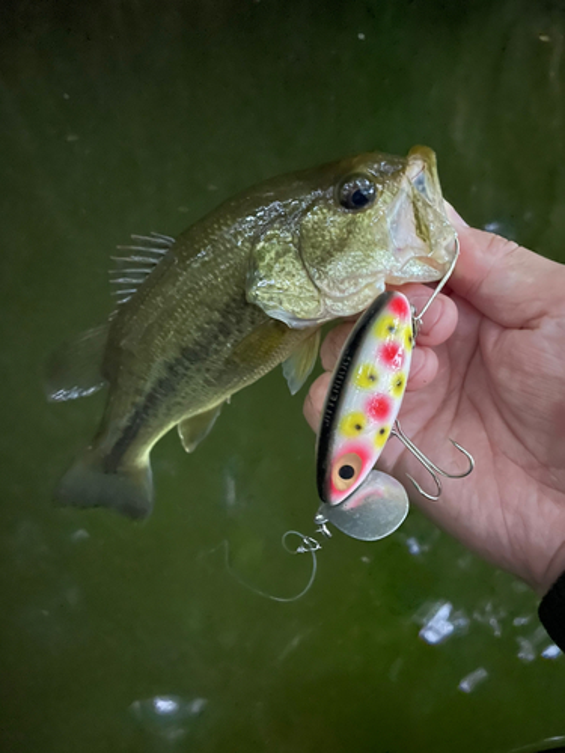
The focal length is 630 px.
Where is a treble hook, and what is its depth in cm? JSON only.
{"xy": [436, 291], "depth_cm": 18.9}
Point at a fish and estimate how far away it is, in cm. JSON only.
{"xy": [243, 306], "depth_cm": 21.2}
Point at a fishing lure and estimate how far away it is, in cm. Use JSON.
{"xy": [368, 431], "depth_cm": 17.4}
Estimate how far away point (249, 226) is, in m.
0.208
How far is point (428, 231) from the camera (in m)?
0.192
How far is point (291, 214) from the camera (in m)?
0.206
